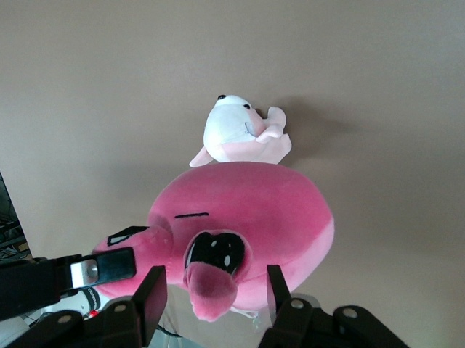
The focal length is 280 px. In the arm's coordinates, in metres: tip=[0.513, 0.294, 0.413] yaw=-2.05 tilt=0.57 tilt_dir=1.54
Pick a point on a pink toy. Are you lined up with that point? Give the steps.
Pink toy: pixel (227, 220)
Spot straight below the gripper: (215, 277)
Gap right in the image ≈ -0.015 m (as if seen from straight overhead; perspective puts the point's pixel right of the landing spot)
Gap up in the image ≈ 0.015 m
Image right, in the arm's axes = (cos(yaw), sin(yaw)) = (cos(-2.05), sin(-2.05)) = (-0.461, -0.887)
Image up, in the arm's axes = (-sin(yaw), cos(yaw)) = (0.887, -0.461)
Move = gap right × image right + gap up × image up = -0.015 × (-0.461, -0.887) + 0.015 × (0.887, -0.461) = (0.020, 0.006) m
Target = tip + move = (0.513, 0.294) + (0.020, 0.006) = (0.533, 0.300) m
Length of the move = √(0.020² + 0.006²) = 0.021 m
Lined up (within 0.02 m)? 0.021 ≥ 0.02, so no
